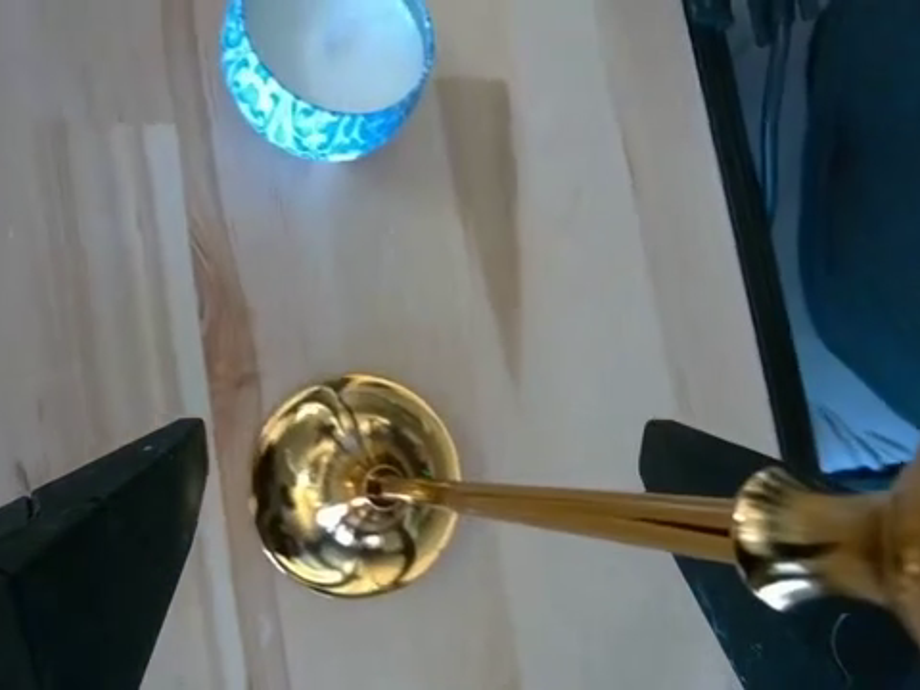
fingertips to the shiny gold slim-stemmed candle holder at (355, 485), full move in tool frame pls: Left: 14mm; down: 43mm; forward: 60mm
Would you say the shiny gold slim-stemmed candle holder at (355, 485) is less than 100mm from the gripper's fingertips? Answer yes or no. Yes
